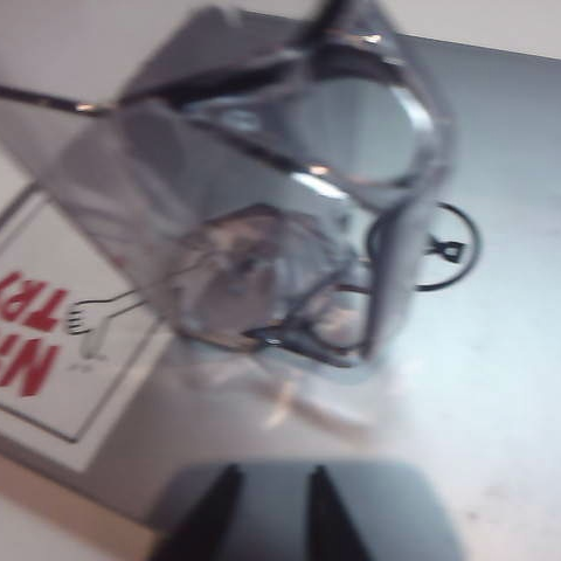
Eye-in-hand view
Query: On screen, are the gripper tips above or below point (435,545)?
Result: In the shot, the gripper tips are above point (435,545).
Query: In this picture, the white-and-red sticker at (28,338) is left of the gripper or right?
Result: I'd say left.
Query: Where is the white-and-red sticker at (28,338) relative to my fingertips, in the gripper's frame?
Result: Move 9.3 cm to the left, 2.9 cm down and 7.8 cm forward.
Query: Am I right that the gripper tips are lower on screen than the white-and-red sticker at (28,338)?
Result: Yes.
